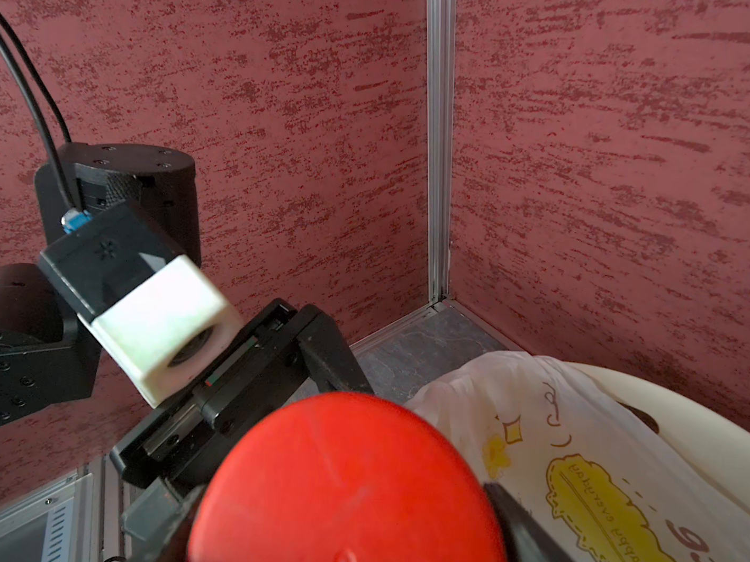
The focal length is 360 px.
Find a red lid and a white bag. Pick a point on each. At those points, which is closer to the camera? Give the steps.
Red lid: at (346, 533), depth ≈ 6.8 cm
White bag: at (685, 561), depth ≈ 25.2 cm
Comparison: 6.8 < 25.2
Closer to the camera: red lid
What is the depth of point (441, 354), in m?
0.723
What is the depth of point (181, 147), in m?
0.490
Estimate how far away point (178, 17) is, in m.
0.425
